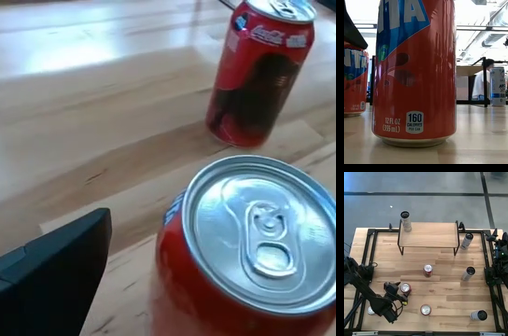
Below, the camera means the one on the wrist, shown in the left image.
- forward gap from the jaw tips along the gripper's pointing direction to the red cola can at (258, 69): 14.1 cm
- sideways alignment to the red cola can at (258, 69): right 3.4 cm
